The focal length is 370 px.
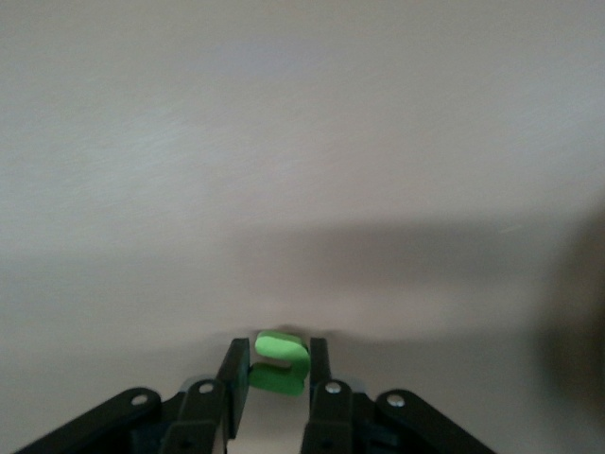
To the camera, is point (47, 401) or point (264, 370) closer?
point (264, 370)

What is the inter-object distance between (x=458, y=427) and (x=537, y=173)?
0.12m

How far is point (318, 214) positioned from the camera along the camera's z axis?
0.573 feet

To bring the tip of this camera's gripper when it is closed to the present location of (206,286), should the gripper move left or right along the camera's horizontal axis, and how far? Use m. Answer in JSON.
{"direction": "left", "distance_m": 0.038}

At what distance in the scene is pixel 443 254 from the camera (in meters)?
0.17

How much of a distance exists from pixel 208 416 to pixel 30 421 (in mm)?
156

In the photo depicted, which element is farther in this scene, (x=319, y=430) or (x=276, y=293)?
(x=276, y=293)

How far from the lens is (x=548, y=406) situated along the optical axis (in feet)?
0.57

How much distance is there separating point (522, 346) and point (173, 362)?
6.73 inches

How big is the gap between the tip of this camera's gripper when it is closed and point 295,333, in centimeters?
1.9

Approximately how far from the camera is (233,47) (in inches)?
6.73

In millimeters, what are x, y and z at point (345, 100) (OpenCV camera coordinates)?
(19, -59, 170)

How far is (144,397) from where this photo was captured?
0.11 m

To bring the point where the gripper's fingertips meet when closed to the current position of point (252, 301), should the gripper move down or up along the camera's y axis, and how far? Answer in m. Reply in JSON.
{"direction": "up", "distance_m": 0.024}

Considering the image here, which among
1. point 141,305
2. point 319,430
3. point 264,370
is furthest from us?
point 141,305

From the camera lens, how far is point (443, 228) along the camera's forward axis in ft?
0.56

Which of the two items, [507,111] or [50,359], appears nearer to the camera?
[507,111]

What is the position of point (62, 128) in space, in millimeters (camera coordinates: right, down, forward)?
(-120, -50, 179)

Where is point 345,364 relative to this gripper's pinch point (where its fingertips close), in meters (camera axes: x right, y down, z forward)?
(0.031, 0.007, 0.016)

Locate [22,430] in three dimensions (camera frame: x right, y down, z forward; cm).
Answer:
(-15.0, 10.8, 19.3)

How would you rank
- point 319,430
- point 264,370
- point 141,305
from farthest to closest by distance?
1. point 141,305
2. point 264,370
3. point 319,430

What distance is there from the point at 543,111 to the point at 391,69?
0.07 metres

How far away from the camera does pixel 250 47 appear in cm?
17.1

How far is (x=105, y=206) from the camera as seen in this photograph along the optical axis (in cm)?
18.1

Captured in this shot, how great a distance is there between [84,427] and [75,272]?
0.11 m

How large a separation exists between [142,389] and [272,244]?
84mm

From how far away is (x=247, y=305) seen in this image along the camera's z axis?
0.18 m
